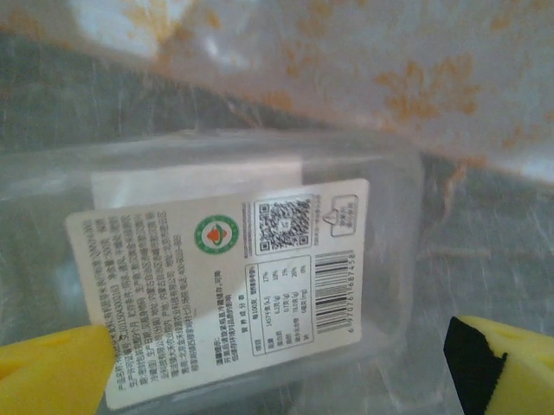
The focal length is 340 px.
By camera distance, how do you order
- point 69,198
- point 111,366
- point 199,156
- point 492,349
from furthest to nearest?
1. point 199,156
2. point 69,198
3. point 111,366
4. point 492,349

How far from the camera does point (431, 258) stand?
19.4cm

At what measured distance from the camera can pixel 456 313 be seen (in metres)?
0.188

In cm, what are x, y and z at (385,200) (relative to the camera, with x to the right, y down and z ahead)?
(6.6, -0.5, 19.8)

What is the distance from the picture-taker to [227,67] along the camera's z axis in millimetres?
183

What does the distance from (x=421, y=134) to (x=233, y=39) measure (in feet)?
0.411

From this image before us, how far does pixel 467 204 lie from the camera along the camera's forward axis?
0.697 feet

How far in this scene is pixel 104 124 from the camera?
0.169 m

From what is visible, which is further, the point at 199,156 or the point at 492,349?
the point at 199,156

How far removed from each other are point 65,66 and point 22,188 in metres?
0.068

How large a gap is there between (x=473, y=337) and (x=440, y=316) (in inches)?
4.67

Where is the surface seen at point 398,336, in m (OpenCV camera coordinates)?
(0.065, 0.067, 0.176)

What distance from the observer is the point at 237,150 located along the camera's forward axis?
0.183 m

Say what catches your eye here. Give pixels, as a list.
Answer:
- white printed label (260, 259)

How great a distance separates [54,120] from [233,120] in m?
0.088

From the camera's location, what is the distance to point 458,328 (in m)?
0.086

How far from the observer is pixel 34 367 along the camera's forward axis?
0.070 m

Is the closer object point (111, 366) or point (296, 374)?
point (111, 366)
